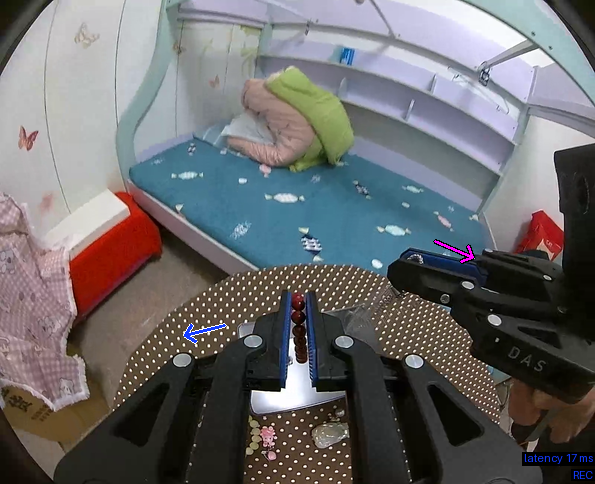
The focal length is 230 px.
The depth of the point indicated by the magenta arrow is 115 mm.
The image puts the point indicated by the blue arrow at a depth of 246 mm.
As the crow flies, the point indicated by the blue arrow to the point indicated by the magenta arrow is 307 mm.
